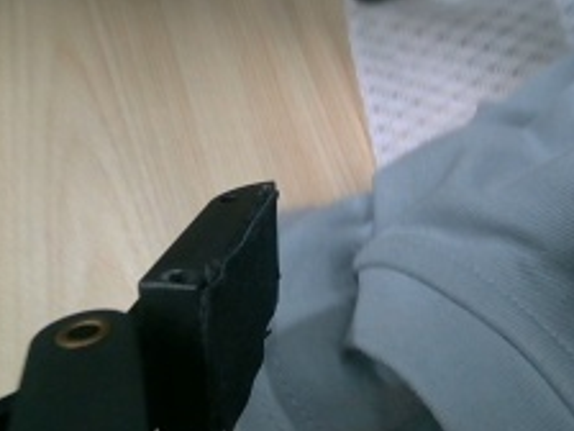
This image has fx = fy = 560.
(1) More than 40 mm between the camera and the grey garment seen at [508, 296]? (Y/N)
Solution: Y
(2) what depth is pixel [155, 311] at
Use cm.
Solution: roughly 7.0 cm
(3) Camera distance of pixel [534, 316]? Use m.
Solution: roughly 0.086 m
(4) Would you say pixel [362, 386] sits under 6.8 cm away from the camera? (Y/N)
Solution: N
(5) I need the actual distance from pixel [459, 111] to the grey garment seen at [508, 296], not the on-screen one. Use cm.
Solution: roughly 9.3 cm
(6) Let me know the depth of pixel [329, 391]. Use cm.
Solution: roughly 10.0 cm
